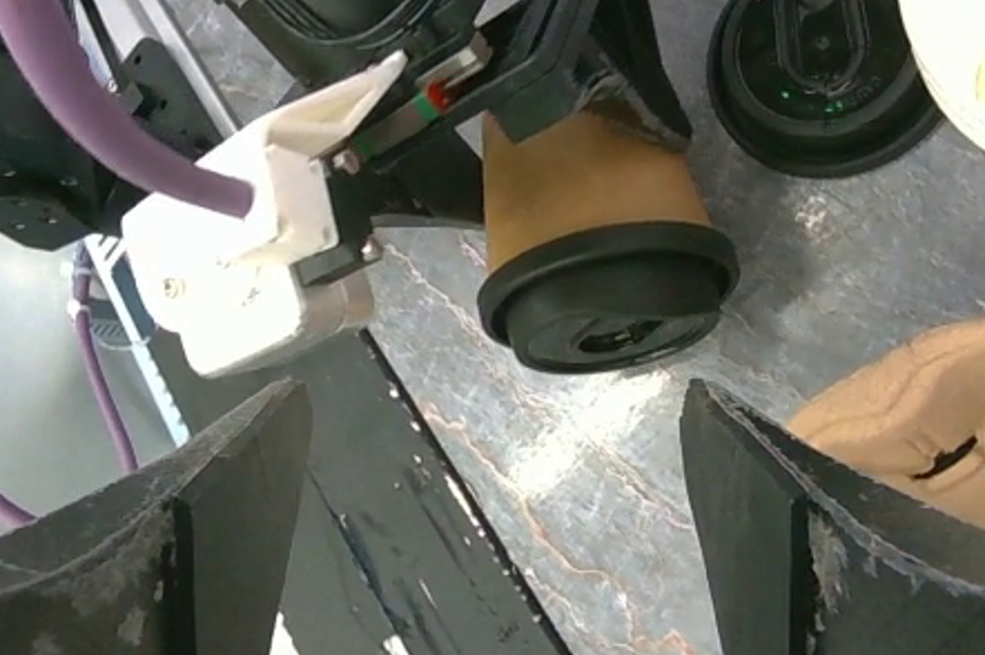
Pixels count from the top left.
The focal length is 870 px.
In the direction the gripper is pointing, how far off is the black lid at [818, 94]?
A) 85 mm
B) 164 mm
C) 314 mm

B) 164 mm

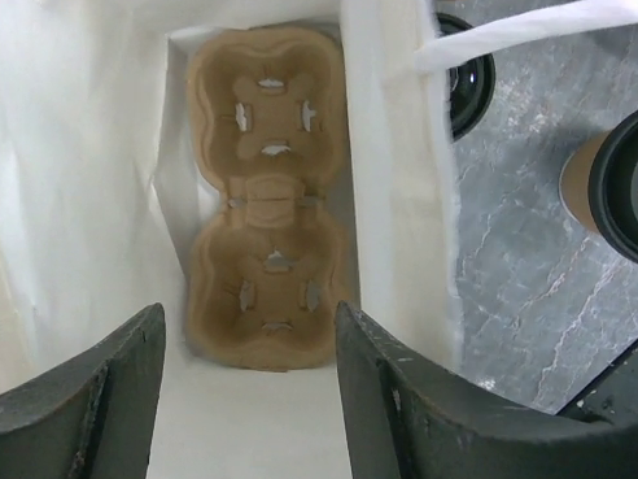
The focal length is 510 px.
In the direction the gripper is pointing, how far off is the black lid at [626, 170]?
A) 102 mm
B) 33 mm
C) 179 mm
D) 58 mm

A) 102 mm

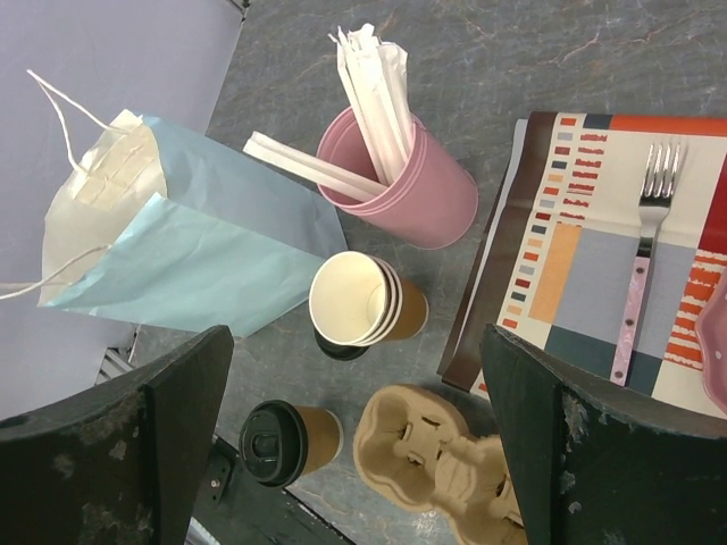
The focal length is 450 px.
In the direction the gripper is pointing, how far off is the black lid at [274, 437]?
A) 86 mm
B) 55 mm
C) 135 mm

A) 86 mm

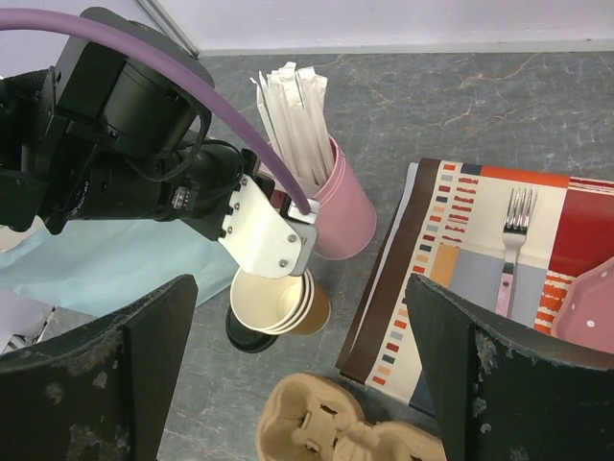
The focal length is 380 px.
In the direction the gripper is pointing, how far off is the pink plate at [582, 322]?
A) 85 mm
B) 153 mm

A) 85 mm

